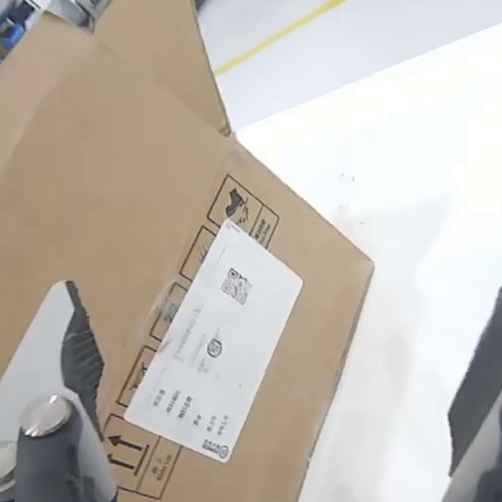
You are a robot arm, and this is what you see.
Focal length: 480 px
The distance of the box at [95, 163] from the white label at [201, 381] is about 13cm.
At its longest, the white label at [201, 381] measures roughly 13cm.
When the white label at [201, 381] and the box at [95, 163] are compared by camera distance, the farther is the white label.
